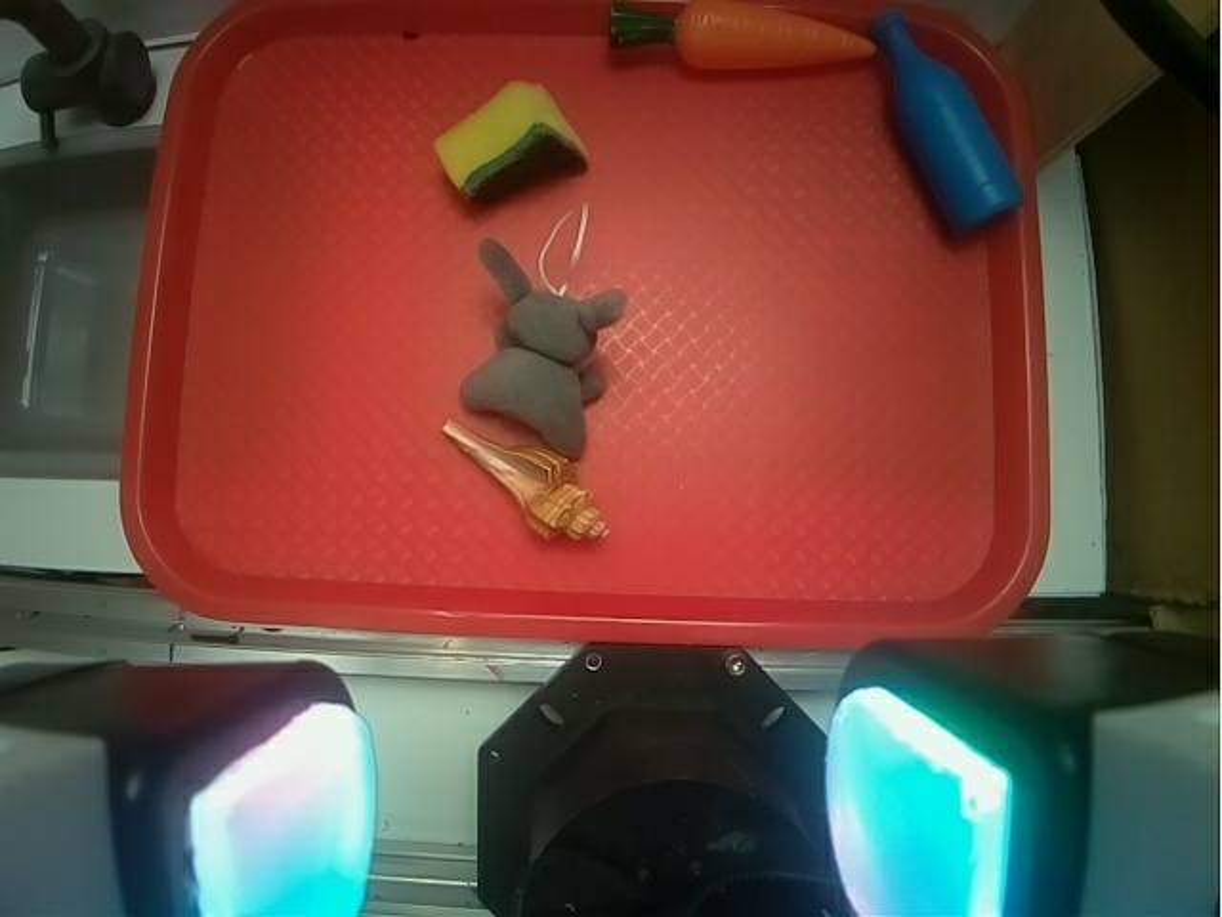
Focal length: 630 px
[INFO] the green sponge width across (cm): 4
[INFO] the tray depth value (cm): 28
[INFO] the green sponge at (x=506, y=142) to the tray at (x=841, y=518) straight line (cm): 21
